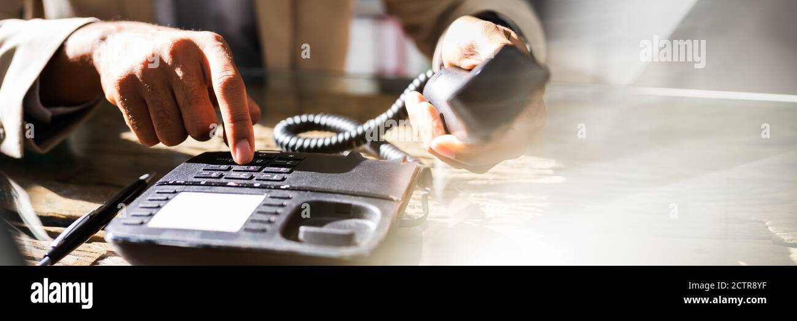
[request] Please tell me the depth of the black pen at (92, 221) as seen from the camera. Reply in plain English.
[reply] The black pen at (92, 221) is at a depth of 45.5 centimetres.
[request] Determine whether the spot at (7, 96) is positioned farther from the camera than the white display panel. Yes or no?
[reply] yes
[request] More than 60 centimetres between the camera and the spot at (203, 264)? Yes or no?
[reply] no
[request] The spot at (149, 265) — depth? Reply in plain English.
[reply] Measured from the camera, the spot at (149, 265) is 39.4 centimetres away.
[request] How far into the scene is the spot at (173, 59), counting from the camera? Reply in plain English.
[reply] The camera depth at the spot at (173, 59) is 55.3 centimetres.
